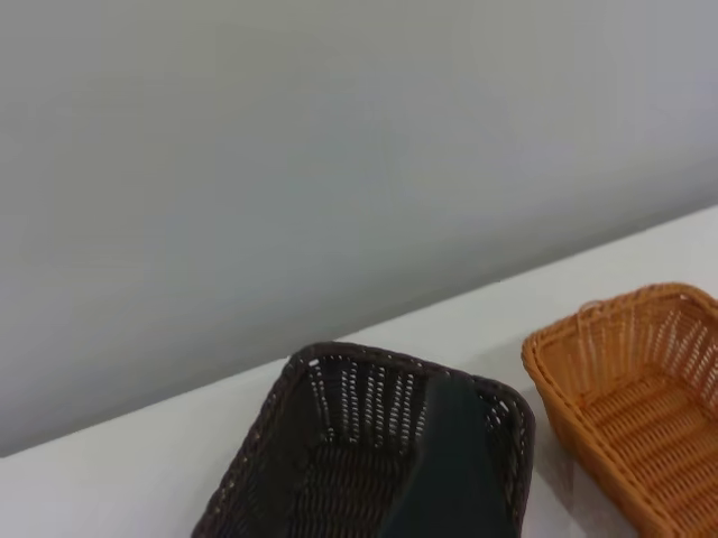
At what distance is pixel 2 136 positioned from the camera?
0.518 meters

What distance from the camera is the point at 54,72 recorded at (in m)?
0.506

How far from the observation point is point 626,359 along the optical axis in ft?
2.221

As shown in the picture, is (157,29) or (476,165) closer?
(157,29)

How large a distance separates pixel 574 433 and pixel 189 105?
0.408 metres

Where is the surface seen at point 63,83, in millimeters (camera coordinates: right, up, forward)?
(-224, 144, 514)

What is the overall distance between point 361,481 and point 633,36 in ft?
1.805

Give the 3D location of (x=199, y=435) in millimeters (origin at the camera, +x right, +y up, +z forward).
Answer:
(-159, -150, 656)

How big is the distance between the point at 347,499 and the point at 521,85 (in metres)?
0.450

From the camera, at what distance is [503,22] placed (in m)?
0.663

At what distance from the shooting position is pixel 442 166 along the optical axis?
744mm

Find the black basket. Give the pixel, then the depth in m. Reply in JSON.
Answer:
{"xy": [337, 387], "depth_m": 0.597}

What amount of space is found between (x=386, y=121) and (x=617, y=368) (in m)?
0.330

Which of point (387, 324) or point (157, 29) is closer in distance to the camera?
point (157, 29)

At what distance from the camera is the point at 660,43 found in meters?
0.776

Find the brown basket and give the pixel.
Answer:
(567, 392)

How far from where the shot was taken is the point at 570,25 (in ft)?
2.305

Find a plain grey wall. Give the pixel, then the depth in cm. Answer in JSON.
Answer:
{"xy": [337, 168], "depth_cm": 68.0}

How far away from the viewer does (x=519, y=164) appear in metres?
0.800
